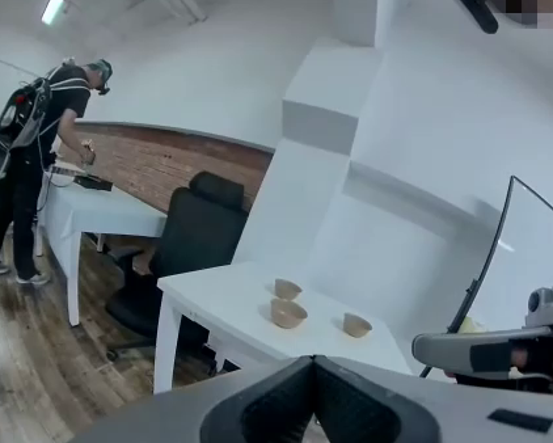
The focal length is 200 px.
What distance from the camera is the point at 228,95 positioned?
139.5cm

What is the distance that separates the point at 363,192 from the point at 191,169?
1300 millimetres

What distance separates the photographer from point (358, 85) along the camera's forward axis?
87.4cm

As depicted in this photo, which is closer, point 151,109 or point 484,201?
point 484,201

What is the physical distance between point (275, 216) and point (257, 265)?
0.280 meters

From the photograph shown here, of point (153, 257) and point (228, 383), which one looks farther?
point (153, 257)

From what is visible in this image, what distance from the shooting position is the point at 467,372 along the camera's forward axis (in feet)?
0.225

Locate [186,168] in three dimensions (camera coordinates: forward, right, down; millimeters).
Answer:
(1612, -734, -446)

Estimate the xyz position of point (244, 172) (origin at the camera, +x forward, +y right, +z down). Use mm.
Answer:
(1410, -225, -344)

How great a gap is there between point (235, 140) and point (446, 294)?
5.528 feet

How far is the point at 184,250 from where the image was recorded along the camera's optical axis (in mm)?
1161

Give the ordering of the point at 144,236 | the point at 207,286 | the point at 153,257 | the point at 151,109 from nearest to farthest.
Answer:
the point at 207,286 → the point at 153,257 → the point at 144,236 → the point at 151,109

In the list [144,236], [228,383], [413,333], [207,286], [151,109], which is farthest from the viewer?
[151,109]

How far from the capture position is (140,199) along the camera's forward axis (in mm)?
1786

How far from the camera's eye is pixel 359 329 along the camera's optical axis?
0.569 m

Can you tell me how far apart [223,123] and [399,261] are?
4.778ft

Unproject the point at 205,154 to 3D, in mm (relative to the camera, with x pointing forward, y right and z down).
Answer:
(1559, -562, -537)

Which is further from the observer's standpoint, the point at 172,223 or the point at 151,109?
the point at 151,109

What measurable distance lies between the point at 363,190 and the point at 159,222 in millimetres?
1398

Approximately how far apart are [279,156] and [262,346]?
968 mm

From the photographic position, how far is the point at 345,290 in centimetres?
107.4

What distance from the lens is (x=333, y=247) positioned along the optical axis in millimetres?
1132

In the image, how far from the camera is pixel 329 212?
3.385 feet
